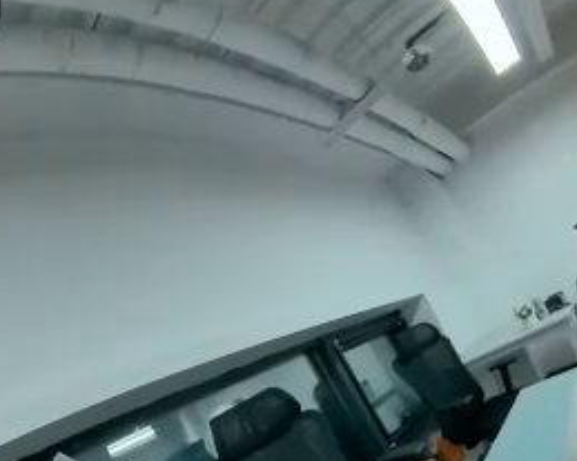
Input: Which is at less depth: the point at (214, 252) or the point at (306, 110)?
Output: the point at (214, 252)
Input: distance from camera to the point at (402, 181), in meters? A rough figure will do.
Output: 3.6 metres
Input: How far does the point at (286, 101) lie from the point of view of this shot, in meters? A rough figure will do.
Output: 2.0 metres
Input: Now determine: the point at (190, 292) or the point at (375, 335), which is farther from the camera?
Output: the point at (375, 335)
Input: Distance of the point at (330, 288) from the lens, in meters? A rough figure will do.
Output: 2.1 metres
